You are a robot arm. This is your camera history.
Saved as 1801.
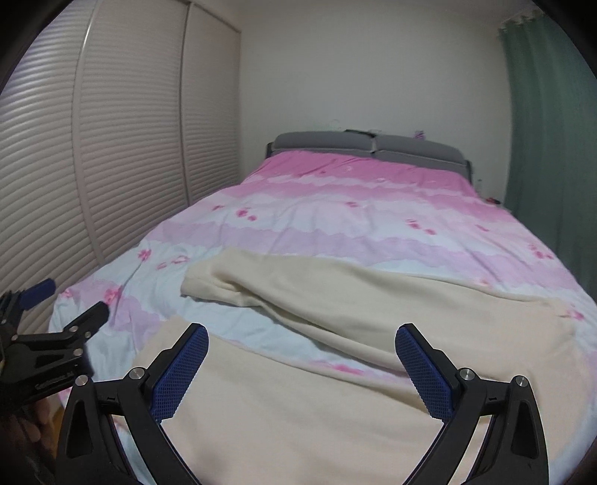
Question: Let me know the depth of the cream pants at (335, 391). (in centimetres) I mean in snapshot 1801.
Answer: 28.1

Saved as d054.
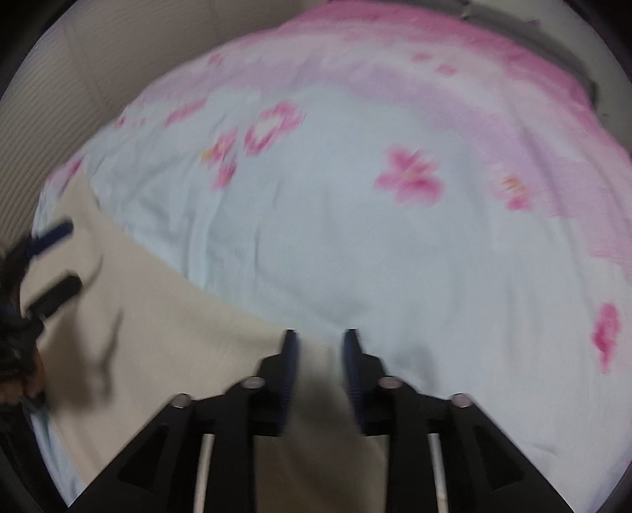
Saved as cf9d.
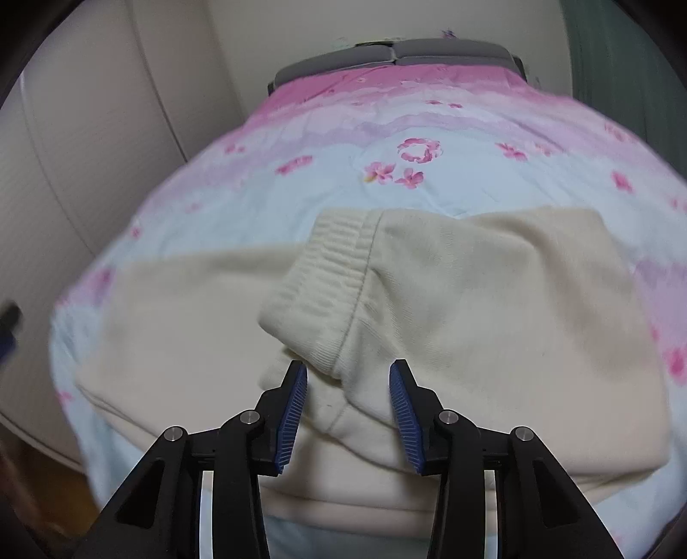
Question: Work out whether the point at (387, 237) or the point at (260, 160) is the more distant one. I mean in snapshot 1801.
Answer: point at (260, 160)

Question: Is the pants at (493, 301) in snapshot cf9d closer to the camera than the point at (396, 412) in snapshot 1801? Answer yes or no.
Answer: yes

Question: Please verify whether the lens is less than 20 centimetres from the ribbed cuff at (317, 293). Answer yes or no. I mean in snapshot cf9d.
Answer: yes

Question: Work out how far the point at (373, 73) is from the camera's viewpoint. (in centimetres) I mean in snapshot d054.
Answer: 23.3

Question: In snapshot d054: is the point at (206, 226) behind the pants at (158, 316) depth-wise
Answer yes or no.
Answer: yes

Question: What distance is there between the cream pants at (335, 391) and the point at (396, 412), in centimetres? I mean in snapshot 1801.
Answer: 9.2

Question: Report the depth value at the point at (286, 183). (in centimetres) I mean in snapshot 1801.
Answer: 124.3

